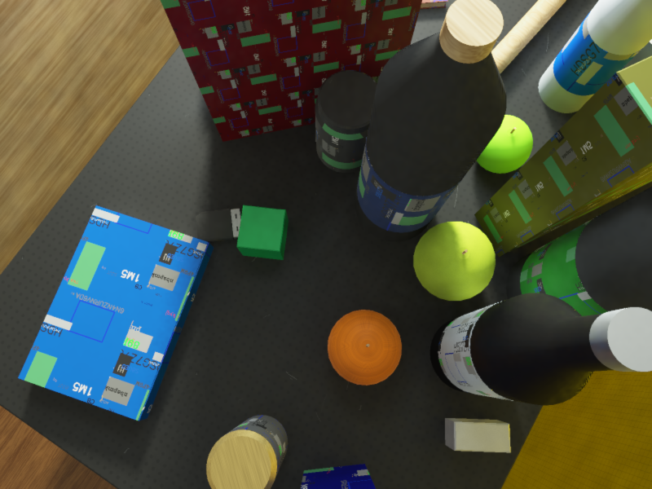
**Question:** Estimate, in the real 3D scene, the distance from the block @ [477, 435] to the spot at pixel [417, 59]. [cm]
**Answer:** about 34.6 cm

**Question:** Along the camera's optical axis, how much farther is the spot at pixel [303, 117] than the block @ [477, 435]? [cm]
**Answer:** about 9.4 cm

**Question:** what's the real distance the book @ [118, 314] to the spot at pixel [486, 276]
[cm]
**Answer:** about 36.3 cm

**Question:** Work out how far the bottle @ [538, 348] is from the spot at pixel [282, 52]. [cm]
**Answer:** about 31.5 cm

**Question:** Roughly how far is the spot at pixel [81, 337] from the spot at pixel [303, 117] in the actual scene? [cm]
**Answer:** about 32.4 cm

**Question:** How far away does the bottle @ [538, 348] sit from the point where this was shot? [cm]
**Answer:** about 31.3 cm

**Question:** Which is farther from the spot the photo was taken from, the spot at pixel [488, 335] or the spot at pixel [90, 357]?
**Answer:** the spot at pixel [90, 357]

